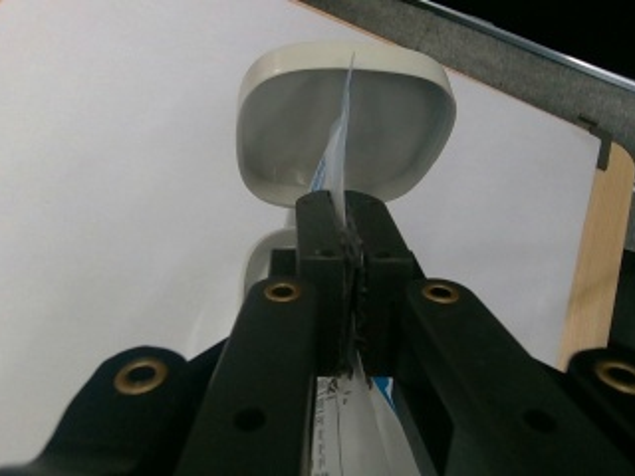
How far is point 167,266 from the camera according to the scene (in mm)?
275

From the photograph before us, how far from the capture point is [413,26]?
1385 millimetres

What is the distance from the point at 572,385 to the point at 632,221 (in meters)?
1.380

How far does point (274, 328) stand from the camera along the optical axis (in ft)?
0.227

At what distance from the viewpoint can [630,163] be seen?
38.3 centimetres

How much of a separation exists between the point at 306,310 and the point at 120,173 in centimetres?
26.9

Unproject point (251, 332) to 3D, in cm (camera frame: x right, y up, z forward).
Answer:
(-1.1, -1.5, 6.8)

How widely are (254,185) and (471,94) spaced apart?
0.274 metres

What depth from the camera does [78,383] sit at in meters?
0.239

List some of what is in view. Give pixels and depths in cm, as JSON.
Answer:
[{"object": "white bowl", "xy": [284, 129], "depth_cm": 15.5}]

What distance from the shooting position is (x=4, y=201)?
27.7 cm

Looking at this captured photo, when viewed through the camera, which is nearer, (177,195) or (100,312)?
(100,312)

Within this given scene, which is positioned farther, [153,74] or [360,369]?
[153,74]

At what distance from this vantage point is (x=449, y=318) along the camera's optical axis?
73 mm

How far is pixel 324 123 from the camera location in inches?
6.05

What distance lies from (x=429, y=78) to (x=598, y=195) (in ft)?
0.990

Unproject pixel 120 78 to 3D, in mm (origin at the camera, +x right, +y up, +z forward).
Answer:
(-155, 126, 332)

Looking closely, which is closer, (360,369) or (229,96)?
(360,369)
